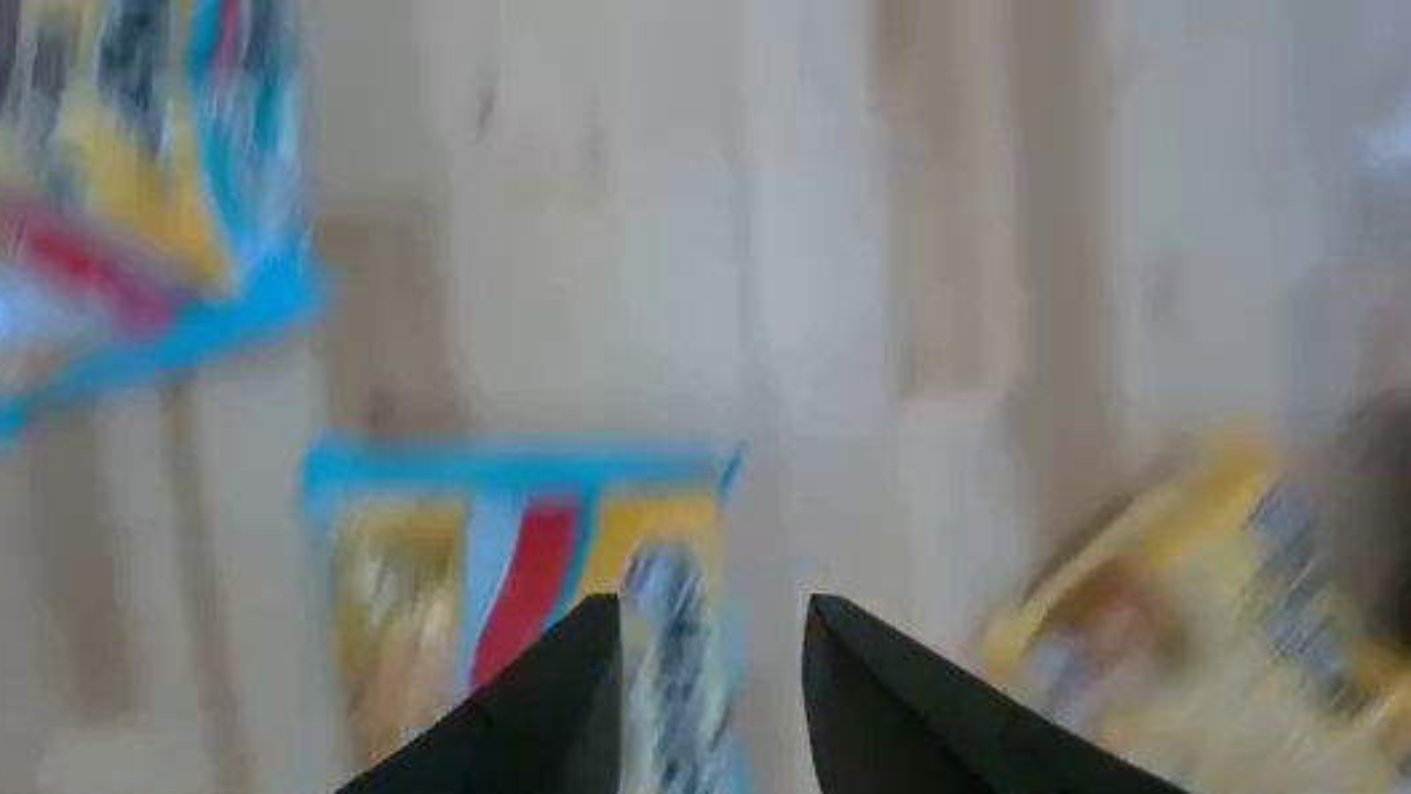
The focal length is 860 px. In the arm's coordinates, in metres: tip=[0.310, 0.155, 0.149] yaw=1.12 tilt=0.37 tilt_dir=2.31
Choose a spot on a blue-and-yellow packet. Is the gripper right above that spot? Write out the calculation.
Blue-and-yellow packet: at (530, 568)
Going straight down, the gripper lands at: (613, 539)
Gap right in the image ~ -0.025 m
Gap up in the image ~ -0.008 m
Image right, in the arm's axes = (cos(yaw), sin(yaw)) = (cos(1.12), sin(1.12)) = (0.436, 0.900)
Image up, in the arm's axes = (-sin(yaw), cos(yaw)) = (-0.900, 0.436)
Move = gap right * image right + gap up * image up = -0.025 * (0.436, 0.900) + (-0.008) * (-0.900, 0.436) = (-0.004, -0.026) m
Goal = tip + move = (0.310, 0.155) + (-0.004, -0.026) = (0.306, 0.129) m
Length of the move = sqrt((-0.004)**2 + (-0.026)**2) = 0.026 m
Lined up (within 0.02 m)? 0.026 >= 0.02, so no
